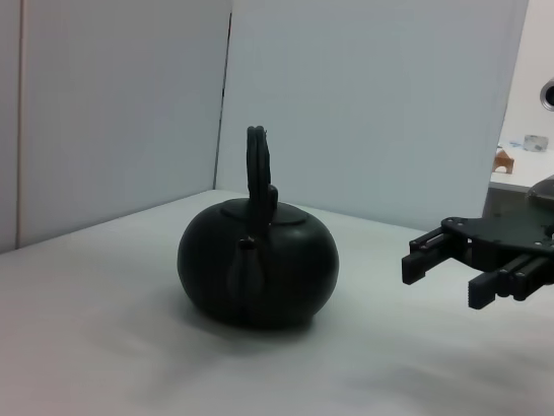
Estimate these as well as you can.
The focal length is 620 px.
How far away from the viewer does the handle @ (262, 171) sit? In metres, please.

0.480 m.

From the camera's point of view, is the point at (407, 54) or the point at (229, 350) farther away?

The point at (407, 54).

What's the 3D distance the teapot @ (257, 261) to the handle @ (262, 171)? In metres, please.

0.083 m.

